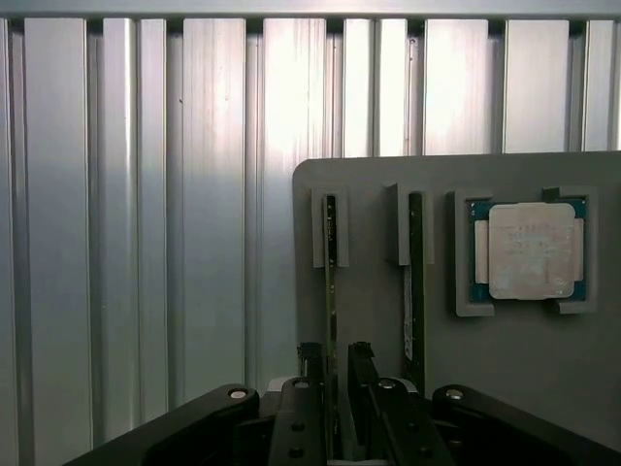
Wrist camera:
| nearer item, the ribbed aluminium desk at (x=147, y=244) vs the ram | ram |
| estimated width of the square silver processor chip (cm) | 3.8 |
| the ribbed aluminium desk → the square silver processor chip at (x=533, y=250) length (cm) | 18.3 |
| measured depth of the square silver processor chip (cm) | 16.8 |
